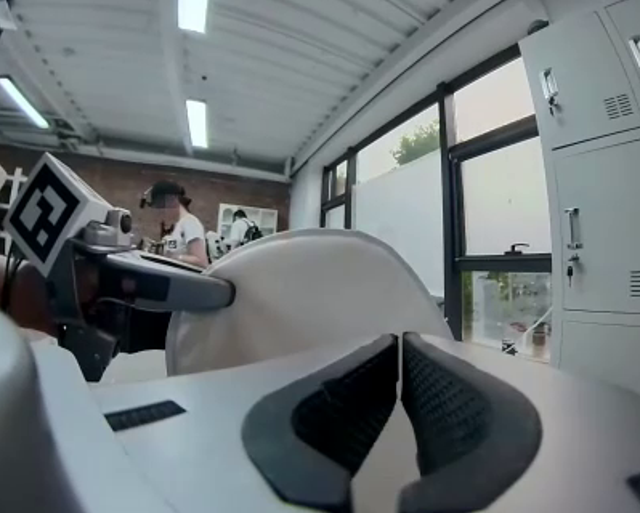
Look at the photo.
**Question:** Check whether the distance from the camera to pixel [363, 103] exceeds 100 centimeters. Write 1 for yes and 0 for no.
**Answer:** 1

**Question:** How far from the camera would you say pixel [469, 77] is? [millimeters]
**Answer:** 1353 millimeters

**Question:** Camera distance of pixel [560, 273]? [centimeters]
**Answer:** 44.0 centimeters

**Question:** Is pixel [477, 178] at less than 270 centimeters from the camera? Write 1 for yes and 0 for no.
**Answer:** 1

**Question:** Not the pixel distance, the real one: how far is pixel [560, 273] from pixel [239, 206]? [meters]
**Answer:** 4.566 meters

